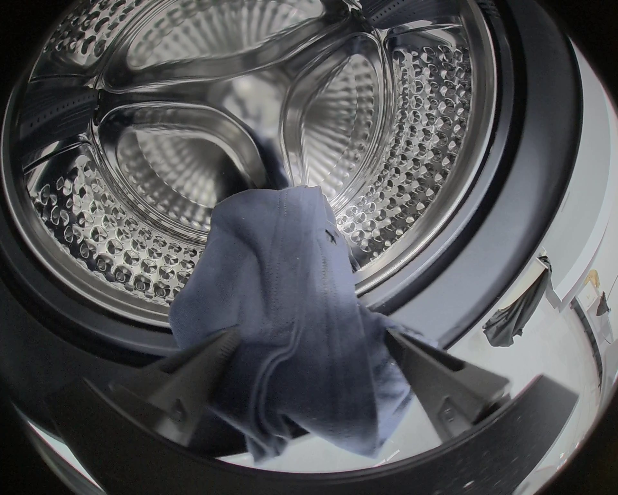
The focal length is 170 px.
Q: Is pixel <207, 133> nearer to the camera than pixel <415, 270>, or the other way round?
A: Pixel <415, 270> is closest.
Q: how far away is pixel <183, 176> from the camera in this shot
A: Approximately 21 centimeters.
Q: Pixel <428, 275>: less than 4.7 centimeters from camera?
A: no
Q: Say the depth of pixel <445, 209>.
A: Around 12 centimeters.
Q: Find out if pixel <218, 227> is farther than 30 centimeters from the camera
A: no
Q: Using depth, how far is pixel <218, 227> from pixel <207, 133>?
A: ~15 centimeters
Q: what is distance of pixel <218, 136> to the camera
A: Depth: 18 centimeters.
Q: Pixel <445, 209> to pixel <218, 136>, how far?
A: Roughly 27 centimeters.
